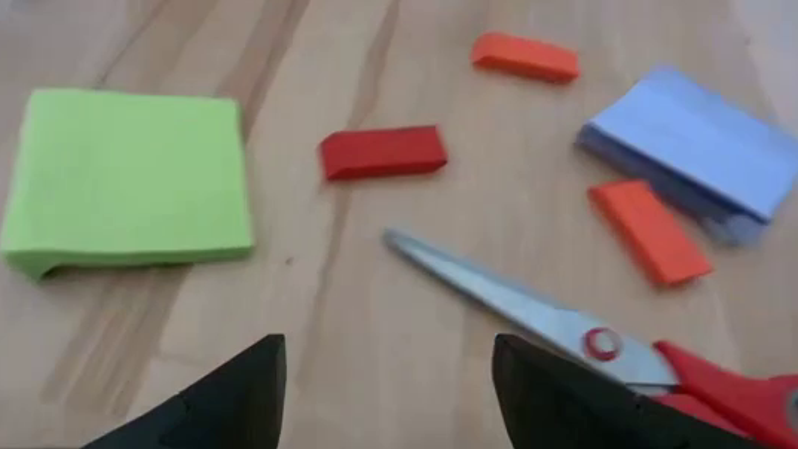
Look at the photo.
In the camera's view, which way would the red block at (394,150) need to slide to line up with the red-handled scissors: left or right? right
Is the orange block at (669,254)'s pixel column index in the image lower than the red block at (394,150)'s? no
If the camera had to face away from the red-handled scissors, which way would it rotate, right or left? left
